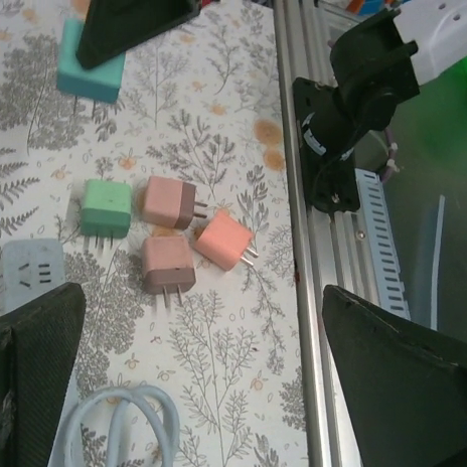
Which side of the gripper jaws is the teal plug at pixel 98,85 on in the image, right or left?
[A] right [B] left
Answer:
B
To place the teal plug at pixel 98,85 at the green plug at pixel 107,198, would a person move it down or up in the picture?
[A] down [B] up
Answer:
A
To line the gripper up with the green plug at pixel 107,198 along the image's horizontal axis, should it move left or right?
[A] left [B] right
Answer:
A
